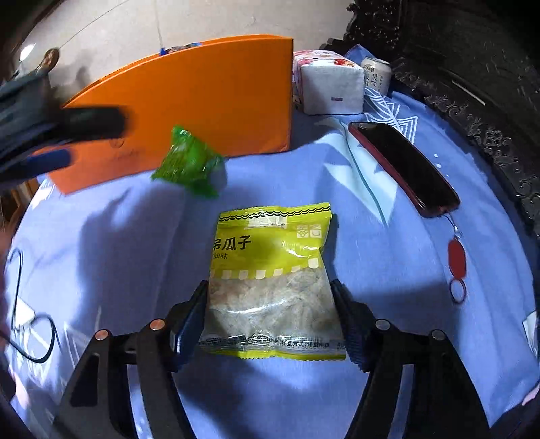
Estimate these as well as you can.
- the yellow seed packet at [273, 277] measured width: 0.065 m
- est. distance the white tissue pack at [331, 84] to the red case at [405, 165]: 0.141 m
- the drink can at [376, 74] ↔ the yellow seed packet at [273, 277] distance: 0.410 m
